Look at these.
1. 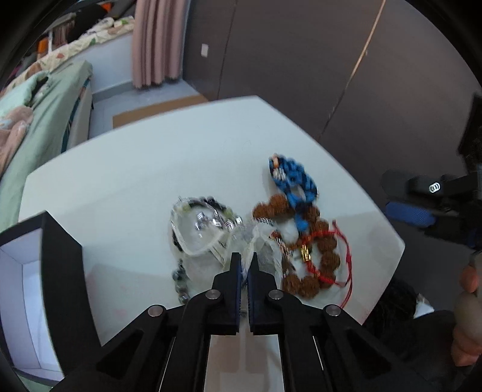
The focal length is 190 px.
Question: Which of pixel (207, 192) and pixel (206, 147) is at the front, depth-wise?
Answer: pixel (207, 192)

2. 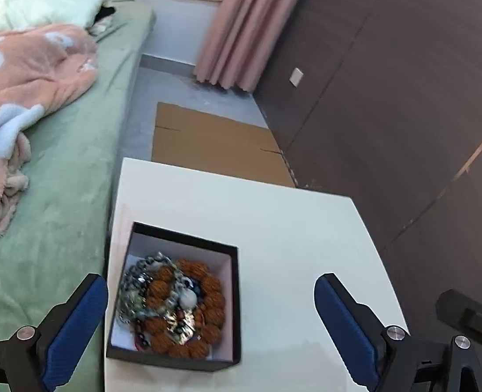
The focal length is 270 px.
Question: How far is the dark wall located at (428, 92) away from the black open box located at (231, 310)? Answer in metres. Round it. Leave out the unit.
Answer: 0.88

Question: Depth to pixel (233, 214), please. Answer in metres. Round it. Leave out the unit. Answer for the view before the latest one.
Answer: 0.17

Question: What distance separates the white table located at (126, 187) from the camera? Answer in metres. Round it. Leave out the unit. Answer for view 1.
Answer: 0.16

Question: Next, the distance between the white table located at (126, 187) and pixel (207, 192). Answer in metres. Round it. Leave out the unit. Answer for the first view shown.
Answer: 0.08

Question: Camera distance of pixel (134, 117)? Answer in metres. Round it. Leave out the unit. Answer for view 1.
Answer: 0.93

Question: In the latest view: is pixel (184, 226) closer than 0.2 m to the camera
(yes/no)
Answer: no

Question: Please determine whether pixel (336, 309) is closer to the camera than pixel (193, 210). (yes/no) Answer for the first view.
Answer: yes

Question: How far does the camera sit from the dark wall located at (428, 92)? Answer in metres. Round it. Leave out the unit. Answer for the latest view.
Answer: 0.68

